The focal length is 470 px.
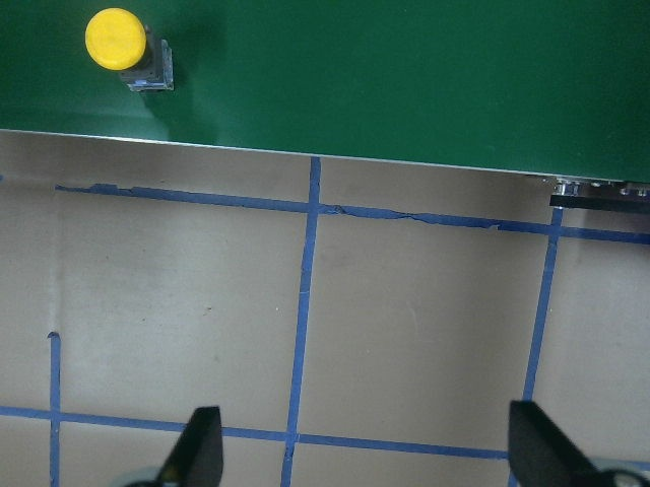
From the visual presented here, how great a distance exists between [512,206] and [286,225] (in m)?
0.220

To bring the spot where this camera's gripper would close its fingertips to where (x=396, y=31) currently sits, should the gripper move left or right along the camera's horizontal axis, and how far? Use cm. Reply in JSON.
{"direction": "right", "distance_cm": 4.3}

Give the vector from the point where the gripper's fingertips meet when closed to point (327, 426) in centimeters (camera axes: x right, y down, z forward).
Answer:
(-1.1, 13.2, 33.0)

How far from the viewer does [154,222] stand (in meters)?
0.462

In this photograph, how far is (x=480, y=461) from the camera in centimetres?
49.5

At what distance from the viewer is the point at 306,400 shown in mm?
486

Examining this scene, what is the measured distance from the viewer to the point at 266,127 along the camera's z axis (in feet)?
1.243

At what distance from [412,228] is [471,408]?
19.8cm

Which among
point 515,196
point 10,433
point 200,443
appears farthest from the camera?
point 10,433

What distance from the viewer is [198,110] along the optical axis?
14.89 inches

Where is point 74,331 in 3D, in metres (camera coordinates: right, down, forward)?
(-0.255, 0.089, 0.476)

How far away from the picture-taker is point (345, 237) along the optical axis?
46.4cm

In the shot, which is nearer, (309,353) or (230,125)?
(230,125)

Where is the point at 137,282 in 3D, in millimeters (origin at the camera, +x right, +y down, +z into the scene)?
(-188, 39, 470)

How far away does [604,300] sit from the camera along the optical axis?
473mm

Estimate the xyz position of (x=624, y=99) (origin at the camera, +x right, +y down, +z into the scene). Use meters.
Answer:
(0.239, -0.116, 0.378)

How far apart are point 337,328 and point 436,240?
131 mm

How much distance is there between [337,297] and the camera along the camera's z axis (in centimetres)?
47.2

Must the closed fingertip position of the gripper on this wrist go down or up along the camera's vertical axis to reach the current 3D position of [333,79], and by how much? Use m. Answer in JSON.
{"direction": "up", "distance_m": 0.188}

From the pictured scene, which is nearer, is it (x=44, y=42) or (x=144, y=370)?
(x=44, y=42)

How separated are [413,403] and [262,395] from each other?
0.156 meters

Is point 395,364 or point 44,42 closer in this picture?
point 44,42

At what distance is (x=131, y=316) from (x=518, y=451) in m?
0.421

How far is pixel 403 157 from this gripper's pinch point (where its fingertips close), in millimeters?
259

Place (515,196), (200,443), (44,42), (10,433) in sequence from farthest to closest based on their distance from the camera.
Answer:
1. (10,433)
2. (515,196)
3. (44,42)
4. (200,443)

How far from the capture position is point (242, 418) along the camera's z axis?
48.9 centimetres
